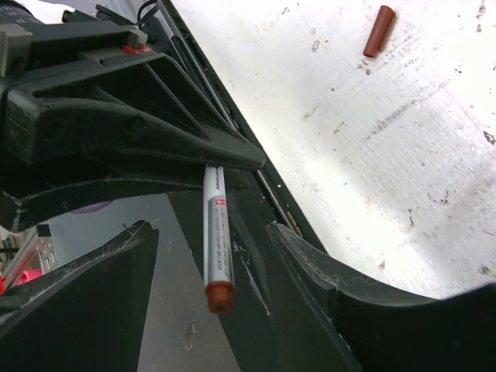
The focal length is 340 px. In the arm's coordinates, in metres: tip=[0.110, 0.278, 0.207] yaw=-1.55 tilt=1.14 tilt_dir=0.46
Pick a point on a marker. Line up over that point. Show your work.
Marker: at (218, 273)
Spot straight below the gripper: (366, 221)
Gap right in the picture ≈ 0.024 m (as if seen from straight overhead; perspective puts the point's pixel left of the landing spot)
Gap up in the picture ≈ -0.014 m
Picture right, in the arm's axes = (cos(yaw), sin(yaw)) = (cos(-1.55), sin(-1.55)) = (0.021, -1.000)
Picture up, in the arm's axes = (-sin(yaw), cos(yaw)) = (1.000, 0.021)
Move = gap right × picture right + gap up × picture up = 0.024 × (0.021, -1.000) + (-0.014) × (1.000, 0.021) = (-0.013, -0.024) m
Target = tip + move = (0.110, 0.278) + (-0.013, -0.024) = (0.097, 0.254) m
Distance to move = √((-0.013)² + (-0.024)²) = 0.027 m
Lined up before the move (within 0.02 m)? 0.027 ≥ 0.02, so no
